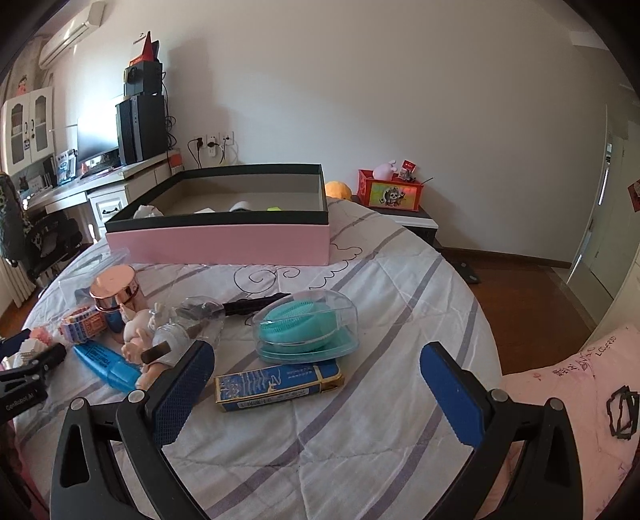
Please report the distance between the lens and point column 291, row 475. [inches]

Point column 291, row 475 appears at a camera distance of 4 inches.

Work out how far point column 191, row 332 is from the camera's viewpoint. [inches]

Point column 191, row 332 appears at a camera distance of 5 inches.

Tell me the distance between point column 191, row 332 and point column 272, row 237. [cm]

The distance from point column 191, row 332 to point column 272, row 237 is 13 centimetres.

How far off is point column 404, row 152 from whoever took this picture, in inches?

Point column 404, row 152 is at a depth of 50 inches.

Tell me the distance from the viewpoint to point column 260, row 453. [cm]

Point column 260, row 453 is at a depth of 11 centimetres.

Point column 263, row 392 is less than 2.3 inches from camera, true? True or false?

false

